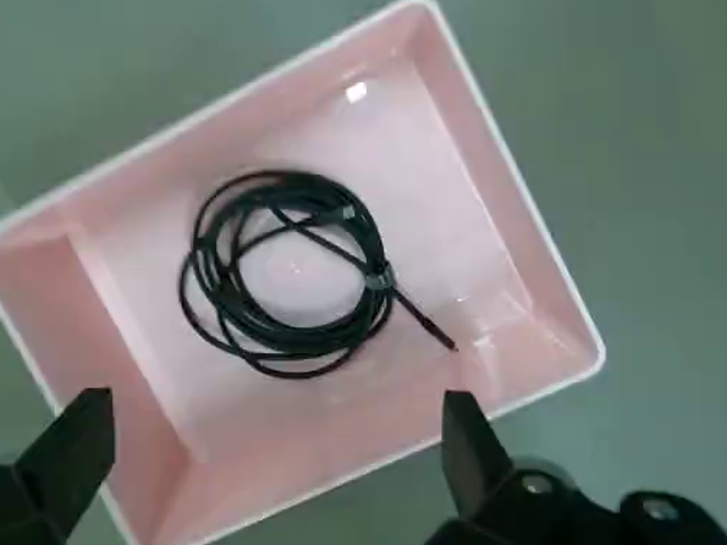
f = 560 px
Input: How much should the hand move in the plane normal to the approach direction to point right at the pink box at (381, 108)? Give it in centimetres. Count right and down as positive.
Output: (5.6, -9.7)
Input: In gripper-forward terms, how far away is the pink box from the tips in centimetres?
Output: 27.4
